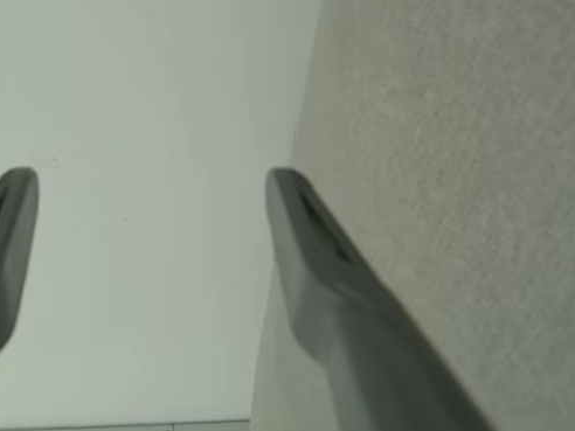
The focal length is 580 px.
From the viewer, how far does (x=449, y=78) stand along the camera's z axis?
244mm

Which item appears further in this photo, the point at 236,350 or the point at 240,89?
the point at 236,350

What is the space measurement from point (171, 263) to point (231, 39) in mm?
358

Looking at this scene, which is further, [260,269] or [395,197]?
[260,269]

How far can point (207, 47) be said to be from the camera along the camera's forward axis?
626mm

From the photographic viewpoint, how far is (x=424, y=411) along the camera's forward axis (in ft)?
0.230

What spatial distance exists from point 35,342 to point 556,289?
2.889ft

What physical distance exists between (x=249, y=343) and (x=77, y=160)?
0.454 metres

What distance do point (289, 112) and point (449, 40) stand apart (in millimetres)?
468

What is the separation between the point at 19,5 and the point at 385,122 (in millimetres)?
444

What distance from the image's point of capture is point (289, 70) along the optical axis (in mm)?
668

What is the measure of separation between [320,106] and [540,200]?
8.74 inches

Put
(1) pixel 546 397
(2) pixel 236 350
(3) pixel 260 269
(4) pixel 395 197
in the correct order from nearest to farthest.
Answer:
(1) pixel 546 397
(4) pixel 395 197
(3) pixel 260 269
(2) pixel 236 350

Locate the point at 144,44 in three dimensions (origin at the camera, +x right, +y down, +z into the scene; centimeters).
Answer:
(-15.5, -19.0, 60.7)

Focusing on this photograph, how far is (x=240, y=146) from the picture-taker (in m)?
0.725

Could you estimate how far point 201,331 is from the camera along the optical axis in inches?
37.48

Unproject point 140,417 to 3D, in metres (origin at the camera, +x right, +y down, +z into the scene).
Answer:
(-0.275, 0.384, 1.092)

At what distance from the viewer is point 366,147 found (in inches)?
12.92

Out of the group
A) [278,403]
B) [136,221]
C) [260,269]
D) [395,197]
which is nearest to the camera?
[395,197]

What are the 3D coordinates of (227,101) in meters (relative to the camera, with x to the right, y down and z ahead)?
(-0.069, -0.137, 0.677)

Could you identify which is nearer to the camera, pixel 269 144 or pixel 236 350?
pixel 269 144

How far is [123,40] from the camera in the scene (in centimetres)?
60.0

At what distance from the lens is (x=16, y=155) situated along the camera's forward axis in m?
0.663
